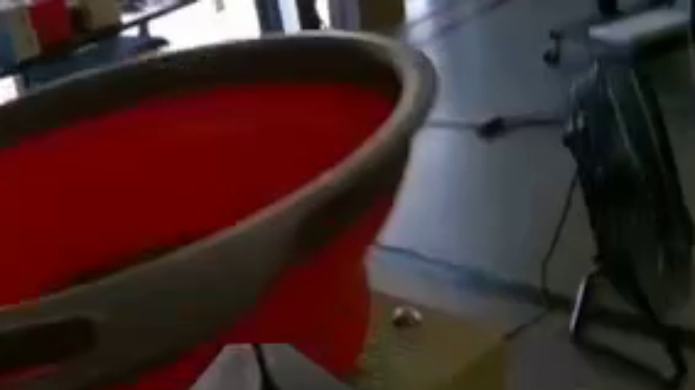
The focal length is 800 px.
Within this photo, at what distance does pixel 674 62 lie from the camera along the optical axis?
130.26 inches

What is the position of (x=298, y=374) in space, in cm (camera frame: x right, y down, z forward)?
(-0.6, 2.1, 9.3)

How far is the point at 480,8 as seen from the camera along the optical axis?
15.547 feet

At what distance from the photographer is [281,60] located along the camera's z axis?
290 millimetres

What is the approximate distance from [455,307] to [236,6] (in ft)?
7.385

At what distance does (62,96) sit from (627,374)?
1.639 meters

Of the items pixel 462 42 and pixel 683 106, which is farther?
pixel 462 42

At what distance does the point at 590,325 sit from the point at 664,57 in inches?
69.26

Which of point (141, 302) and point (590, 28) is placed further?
point (590, 28)

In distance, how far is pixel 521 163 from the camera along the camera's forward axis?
2761 mm

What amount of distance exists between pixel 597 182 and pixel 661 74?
173.7cm

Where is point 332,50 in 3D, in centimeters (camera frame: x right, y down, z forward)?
(-0.6, -4.8, 27.3)

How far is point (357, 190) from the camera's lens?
17.6 centimetres

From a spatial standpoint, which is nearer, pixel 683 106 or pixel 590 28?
pixel 683 106

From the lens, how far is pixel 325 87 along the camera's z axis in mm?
277

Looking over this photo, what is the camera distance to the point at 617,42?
325.4 centimetres

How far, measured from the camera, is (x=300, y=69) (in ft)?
0.933

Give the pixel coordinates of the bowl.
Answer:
[104, 261]
